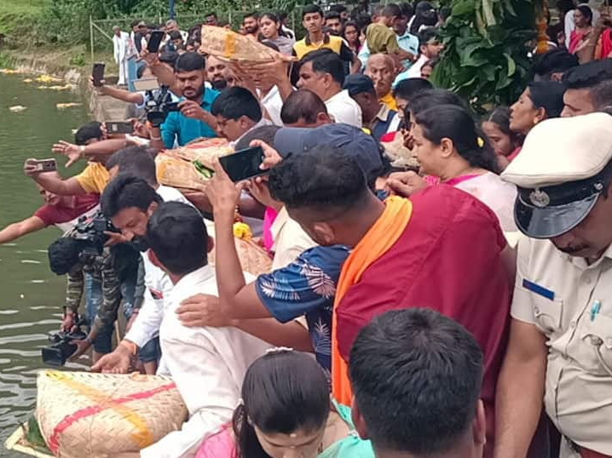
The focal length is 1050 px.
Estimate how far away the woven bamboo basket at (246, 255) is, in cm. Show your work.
Edges: (211, 248), (271, 263)
True span ≈ 22.9 cm
Span in the image = √((271 - 211)² + (263 - 248)²) = 62 px
Depth = focal length · true span / span in the image = 1050 · 22.9 / 62 = 387.8 cm
